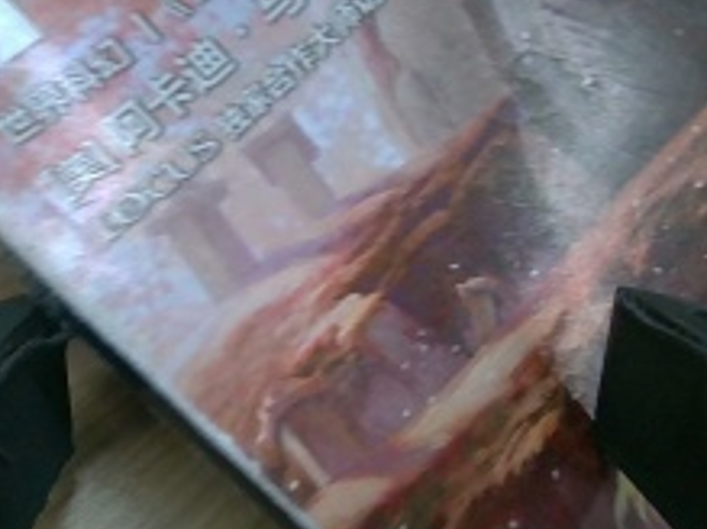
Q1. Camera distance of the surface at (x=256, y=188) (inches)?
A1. roughly 3.4in

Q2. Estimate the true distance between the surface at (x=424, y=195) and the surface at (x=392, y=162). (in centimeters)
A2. roughly 0.6cm

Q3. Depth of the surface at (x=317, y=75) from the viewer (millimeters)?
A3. roughly 94mm

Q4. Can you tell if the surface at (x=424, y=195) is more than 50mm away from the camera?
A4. yep

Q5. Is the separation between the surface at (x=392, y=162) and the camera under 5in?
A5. yep

